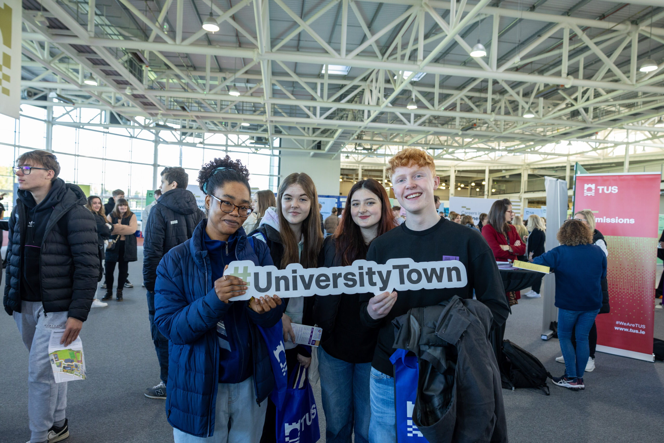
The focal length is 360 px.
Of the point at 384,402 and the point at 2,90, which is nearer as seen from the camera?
the point at 384,402

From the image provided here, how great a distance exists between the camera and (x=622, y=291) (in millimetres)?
4395

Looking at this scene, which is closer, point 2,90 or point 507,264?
point 2,90

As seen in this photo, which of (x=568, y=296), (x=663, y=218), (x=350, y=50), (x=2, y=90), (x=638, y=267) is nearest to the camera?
(x=2, y=90)

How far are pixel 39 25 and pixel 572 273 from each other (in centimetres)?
837

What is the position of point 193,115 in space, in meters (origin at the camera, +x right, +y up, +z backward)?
(-4.54, 3.49, -11.97)

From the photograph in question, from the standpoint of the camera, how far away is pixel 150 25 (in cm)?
616

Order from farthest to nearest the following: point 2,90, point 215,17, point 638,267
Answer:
1. point 215,17
2. point 638,267
3. point 2,90

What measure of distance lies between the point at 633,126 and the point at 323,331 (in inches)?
621

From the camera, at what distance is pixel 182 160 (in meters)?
17.9

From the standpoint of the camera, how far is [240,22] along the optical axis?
8.27 meters

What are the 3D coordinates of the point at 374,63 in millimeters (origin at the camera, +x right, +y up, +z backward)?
(810, 3021, -6961)

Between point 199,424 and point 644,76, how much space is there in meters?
13.6

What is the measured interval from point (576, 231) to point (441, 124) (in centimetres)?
1434

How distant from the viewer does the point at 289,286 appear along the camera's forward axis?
53.2 inches

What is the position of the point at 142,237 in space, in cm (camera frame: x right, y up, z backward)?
(-912, -79, -1752)

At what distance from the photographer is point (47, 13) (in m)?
6.13

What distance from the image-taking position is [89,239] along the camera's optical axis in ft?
7.19

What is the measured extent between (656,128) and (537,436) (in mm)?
13802

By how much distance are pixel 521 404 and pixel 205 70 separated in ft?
38.3

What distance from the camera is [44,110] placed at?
1391 cm

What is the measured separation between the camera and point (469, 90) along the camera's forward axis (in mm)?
12406

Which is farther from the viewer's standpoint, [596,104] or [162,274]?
[596,104]
